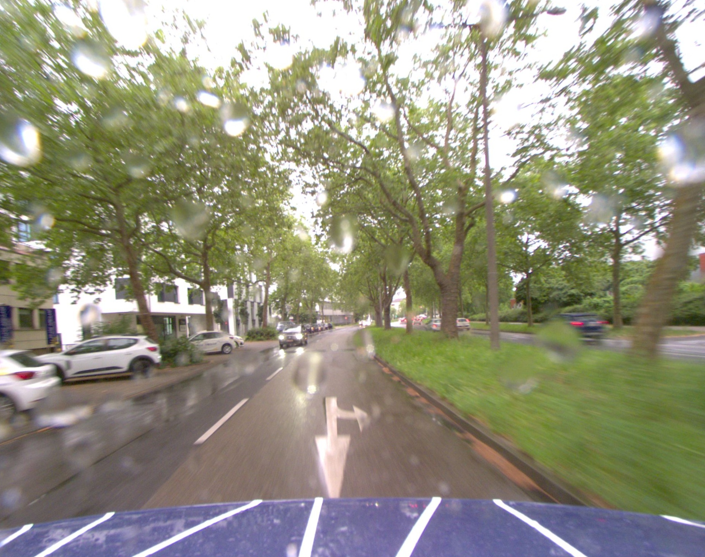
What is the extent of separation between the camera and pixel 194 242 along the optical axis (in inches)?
746

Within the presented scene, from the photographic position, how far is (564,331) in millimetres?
21455

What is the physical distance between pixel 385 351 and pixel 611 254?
24.3 meters

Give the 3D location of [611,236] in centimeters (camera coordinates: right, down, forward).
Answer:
(1845, -281, 2776)

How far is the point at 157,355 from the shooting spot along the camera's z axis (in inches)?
453

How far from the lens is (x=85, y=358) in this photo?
33.3ft

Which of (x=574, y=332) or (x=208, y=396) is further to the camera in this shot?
(x=574, y=332)

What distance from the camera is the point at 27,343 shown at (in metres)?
20.1

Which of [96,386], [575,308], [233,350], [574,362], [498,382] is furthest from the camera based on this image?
[575,308]

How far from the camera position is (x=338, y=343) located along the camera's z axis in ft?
85.6

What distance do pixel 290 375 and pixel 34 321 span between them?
70.8ft

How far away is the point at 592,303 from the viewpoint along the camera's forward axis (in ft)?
121

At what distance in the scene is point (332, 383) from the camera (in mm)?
9269

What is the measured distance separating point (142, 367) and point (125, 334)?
3.17 metres

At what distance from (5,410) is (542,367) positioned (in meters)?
10.9

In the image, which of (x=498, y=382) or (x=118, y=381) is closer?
(x=498, y=382)

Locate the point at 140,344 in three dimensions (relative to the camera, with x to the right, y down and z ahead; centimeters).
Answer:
(-739, 225, 1122)

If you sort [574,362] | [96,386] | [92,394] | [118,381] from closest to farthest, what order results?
[574,362] < [92,394] < [96,386] < [118,381]

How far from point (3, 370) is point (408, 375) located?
8.51 m

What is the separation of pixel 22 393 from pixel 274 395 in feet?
16.1

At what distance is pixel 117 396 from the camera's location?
8747 millimetres

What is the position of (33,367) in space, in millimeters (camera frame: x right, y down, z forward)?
(-6726, 1842, 6529)
